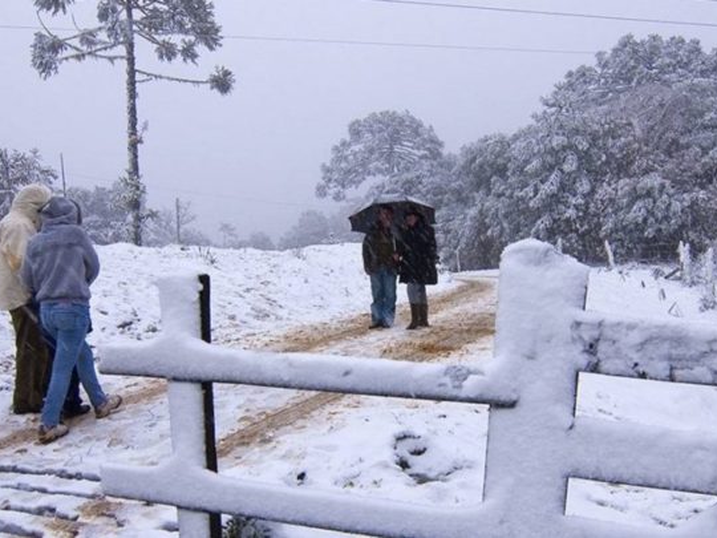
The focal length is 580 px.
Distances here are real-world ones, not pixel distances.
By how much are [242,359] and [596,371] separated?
3.69 feet

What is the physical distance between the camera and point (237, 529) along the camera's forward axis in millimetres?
2658

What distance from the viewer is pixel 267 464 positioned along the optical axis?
12.3ft

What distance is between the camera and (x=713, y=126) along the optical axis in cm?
2814

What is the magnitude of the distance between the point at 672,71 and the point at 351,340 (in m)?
36.2

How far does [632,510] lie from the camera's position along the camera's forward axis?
3.44m

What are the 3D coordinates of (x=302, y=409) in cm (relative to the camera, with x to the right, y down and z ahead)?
(-47, 118, 490)

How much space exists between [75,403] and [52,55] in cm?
1791

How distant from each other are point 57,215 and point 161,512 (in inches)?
96.2

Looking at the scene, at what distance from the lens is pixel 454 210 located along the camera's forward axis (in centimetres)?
3796

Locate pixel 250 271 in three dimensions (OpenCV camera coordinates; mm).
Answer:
(-2345, 59, 12734)

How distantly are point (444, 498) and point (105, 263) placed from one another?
9054mm

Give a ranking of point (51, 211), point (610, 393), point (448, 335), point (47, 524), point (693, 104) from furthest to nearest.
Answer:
point (693, 104)
point (448, 335)
point (610, 393)
point (51, 211)
point (47, 524)

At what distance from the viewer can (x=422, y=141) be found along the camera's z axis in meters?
49.1

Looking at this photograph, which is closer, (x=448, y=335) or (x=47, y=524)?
(x=47, y=524)

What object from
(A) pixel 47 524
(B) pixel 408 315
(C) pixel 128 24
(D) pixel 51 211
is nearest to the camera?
(A) pixel 47 524

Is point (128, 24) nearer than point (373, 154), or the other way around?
point (128, 24)

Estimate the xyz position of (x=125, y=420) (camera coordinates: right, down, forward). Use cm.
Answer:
(-191, 125, 486)

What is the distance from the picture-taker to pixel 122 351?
6.89 ft

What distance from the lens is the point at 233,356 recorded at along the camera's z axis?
198cm

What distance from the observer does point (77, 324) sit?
4.44 m

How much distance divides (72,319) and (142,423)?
1027 millimetres

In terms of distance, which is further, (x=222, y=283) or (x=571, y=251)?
(x=571, y=251)
